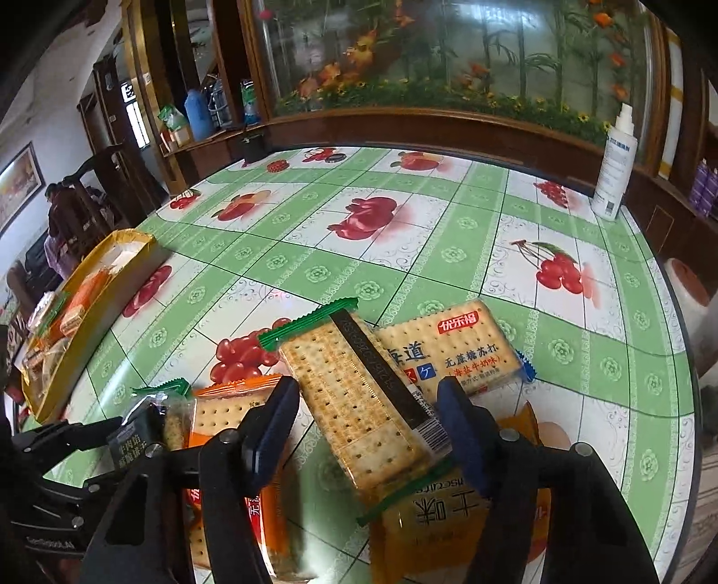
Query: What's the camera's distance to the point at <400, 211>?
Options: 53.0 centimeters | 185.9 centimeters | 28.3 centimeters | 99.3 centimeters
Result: 28.3 centimeters
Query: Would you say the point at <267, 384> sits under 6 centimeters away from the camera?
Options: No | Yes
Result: No
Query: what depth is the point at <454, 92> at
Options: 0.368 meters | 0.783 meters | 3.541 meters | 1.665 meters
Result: 0.783 meters
